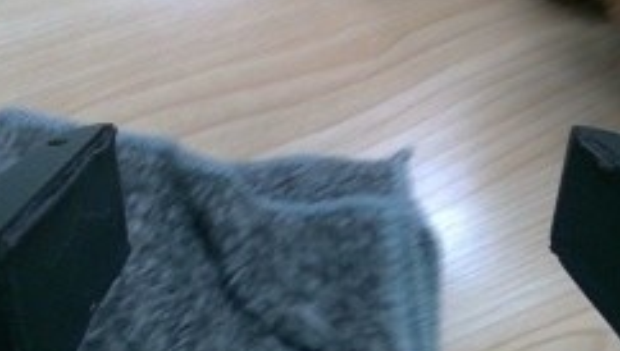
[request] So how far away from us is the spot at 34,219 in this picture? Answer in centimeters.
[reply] 7.2 centimeters
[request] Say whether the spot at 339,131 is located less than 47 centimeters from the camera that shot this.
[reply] yes
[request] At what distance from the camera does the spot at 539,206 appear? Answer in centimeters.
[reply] 18.7 centimeters
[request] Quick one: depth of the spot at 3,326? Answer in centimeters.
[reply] 6.8 centimeters
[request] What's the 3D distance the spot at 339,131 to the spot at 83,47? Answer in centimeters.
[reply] 10.0 centimeters
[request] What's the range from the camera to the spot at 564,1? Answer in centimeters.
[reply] 24.5 centimeters
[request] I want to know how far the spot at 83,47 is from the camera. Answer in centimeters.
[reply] 20.4 centimeters
